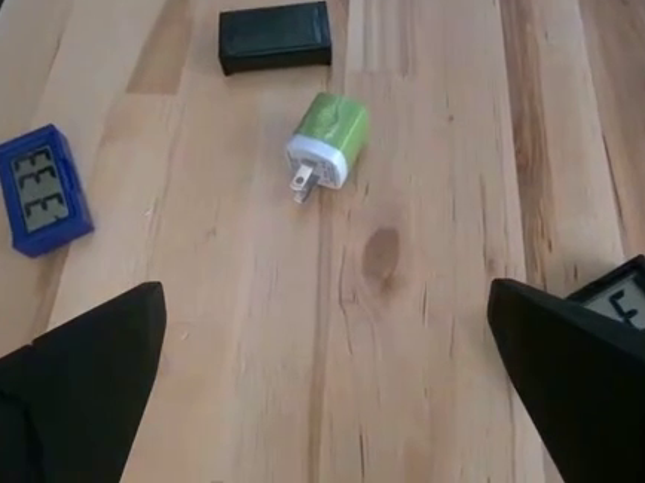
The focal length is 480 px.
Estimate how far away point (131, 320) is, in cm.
8.7
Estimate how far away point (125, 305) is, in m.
0.090
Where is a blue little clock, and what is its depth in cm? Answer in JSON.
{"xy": [46, 205], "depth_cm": 23.9}
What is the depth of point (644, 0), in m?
0.275
